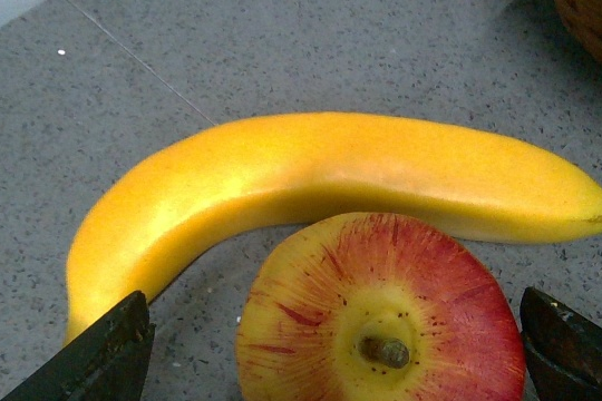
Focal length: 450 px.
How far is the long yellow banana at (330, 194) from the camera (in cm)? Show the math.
Real span ≈ 16.3 cm
Edge pixels: (71, 247), (545, 151)
Span in pixels = √((545 - 71)² + (247 - 151)²) = 484 px
Depth = focal length × real span / span in pixels = 450 × 16.3 / 484 = 15.2 cm
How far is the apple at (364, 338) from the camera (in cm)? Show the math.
Real span ≈ 6.0 cm
Edge pixels: (236, 338), (520, 338)
Span in pixels = 520 - 236 = 284 px
Depth = focal length × real span / span in pixels = 450 × 6.0 / 284 = 9.5 cm
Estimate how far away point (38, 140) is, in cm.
21.5
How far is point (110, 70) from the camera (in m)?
0.23
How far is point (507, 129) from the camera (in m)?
0.19
